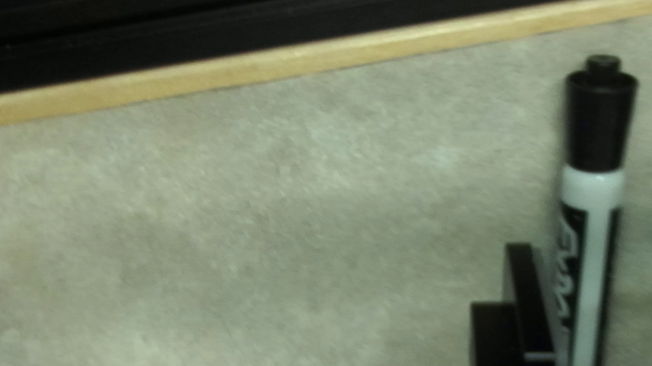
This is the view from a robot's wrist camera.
- the surface at 308,40 to the surface at 410,54 straight line: 2.7 cm
- lens-to-surface at 471,183 distance: 20.8 cm
- distant one of the surface at 321,136, the surface at 549,364: the surface at 321,136
- lens-to-surface at 648,90 distance: 18.9 cm
- measured distance the surface at 471,183 to the surface at 321,136: 4.4 cm
